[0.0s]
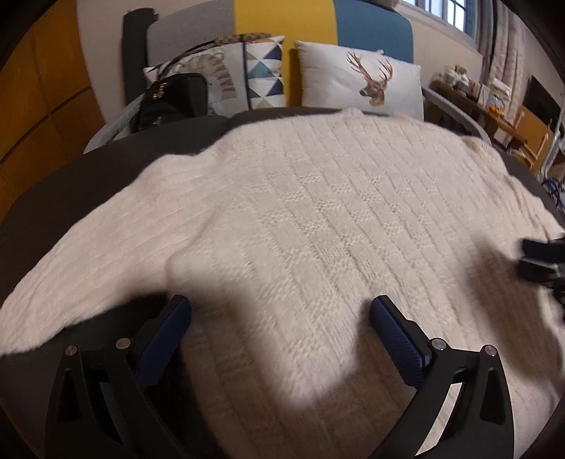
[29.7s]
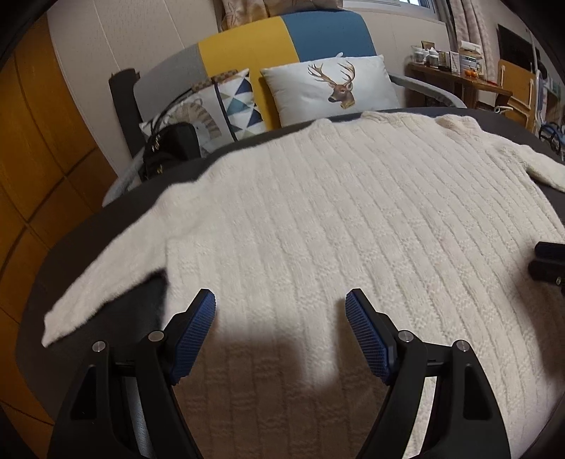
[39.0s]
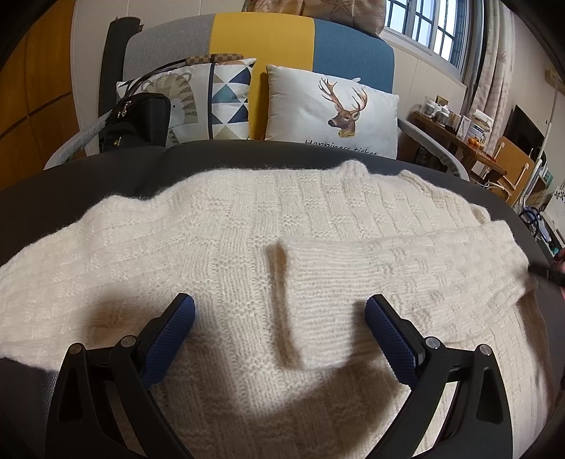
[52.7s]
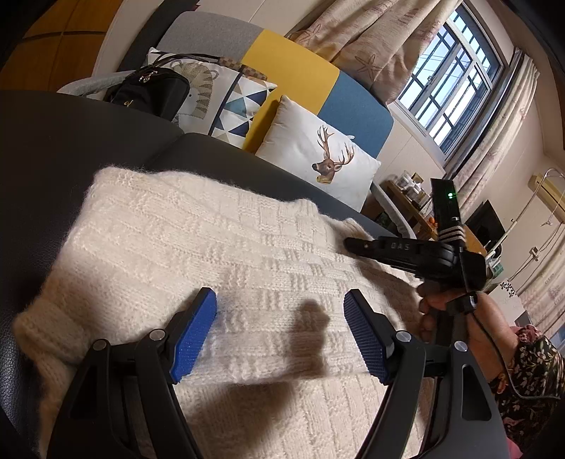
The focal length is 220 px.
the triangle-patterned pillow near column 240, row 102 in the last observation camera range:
24 inches
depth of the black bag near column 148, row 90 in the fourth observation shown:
18 inches
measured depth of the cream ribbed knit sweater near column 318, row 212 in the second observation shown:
7 inches
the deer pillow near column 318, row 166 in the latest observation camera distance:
30 inches
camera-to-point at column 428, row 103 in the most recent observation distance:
47 inches
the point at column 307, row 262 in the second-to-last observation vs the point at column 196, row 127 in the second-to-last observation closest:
the point at column 307, row 262 in the second-to-last observation
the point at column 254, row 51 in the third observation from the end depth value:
26 inches
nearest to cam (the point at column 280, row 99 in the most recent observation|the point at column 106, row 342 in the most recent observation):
the point at column 106, row 342 in the most recent observation
